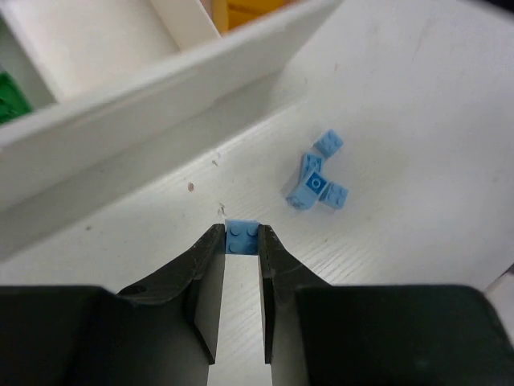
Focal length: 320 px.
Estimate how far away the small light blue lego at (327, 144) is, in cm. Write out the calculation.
True span ≈ 2.0 cm
Endpoints: (320, 152), (338, 135)
Span in pixels = sqrt((338 - 320)^2 + (152 - 135)^2) = 25 px
Distance from the camera = focal length * true span / span in pixels = 320 * 2.0 / 25 = 25.6 cm
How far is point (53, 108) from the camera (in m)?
0.116
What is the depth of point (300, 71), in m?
0.257
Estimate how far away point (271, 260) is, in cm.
9.9
